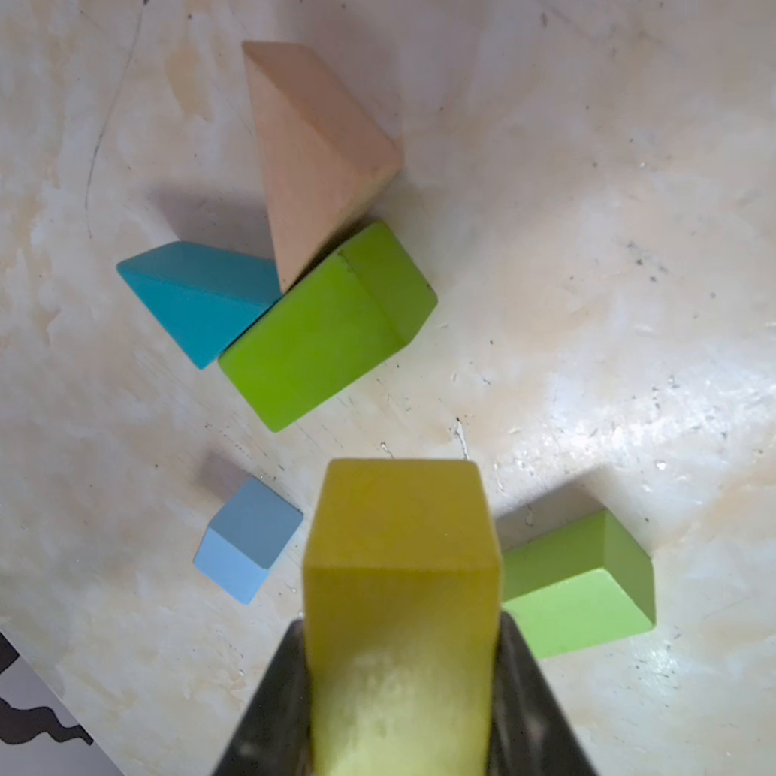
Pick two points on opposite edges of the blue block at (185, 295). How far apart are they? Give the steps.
Physical size ≈ 3.3 cm
Opposite edges: (157, 319), (237, 253)
Size in the image = sqrt((237 - 157)^2 + (319 - 253)^2) = 104 px
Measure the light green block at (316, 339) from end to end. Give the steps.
Physical size ≈ 6.6 cm
Opposite edges: (244, 397), (413, 263)
Size in the image = sqrt((413 - 244)^2 + (397 - 263)^2) = 216 px
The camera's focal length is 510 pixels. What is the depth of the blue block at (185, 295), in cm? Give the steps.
Depth = focal length * physical size / size in the image = 510 * 3.3 / 104 = 16.2 cm
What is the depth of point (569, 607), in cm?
15.5
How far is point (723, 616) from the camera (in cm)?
16.5
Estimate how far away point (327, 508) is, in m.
0.084
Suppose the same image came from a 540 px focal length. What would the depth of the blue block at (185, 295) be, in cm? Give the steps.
Depth = focal length * physical size / size in the image = 540 * 3.3 / 104 = 17.1 cm
